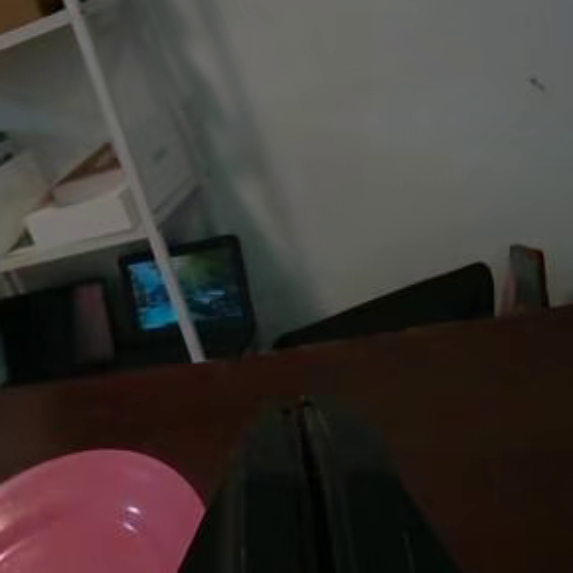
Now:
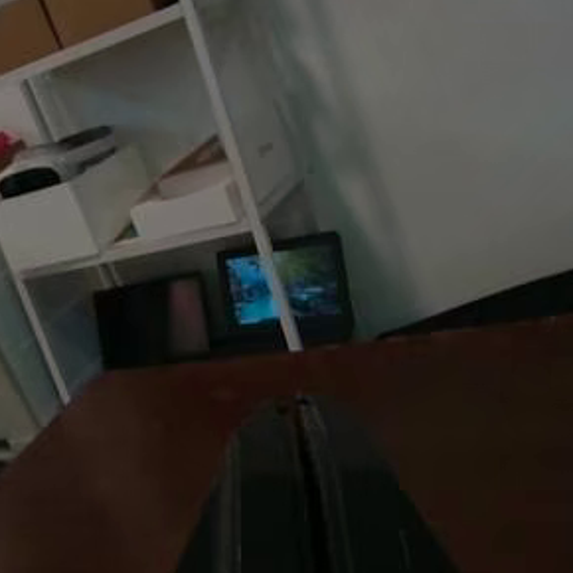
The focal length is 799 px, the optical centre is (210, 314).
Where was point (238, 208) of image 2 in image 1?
[133, 215]
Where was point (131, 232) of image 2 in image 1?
[27, 240]
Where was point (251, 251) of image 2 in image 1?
[151, 257]
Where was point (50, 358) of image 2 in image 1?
out of view
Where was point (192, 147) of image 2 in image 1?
[88, 152]
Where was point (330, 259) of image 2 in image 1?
[231, 262]
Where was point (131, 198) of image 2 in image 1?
[26, 206]
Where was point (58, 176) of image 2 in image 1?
out of view
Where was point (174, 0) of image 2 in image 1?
[61, 7]
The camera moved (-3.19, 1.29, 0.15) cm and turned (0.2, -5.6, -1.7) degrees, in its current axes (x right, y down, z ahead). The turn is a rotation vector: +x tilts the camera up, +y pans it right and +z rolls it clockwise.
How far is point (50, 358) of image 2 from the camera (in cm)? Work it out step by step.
Match in image 1: out of view, so can't triangulate
Depth by eye: about 140.4 cm
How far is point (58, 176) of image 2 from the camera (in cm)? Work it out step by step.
Match in image 1: out of view, so can't triangulate
Depth by eye: about 126.3 cm
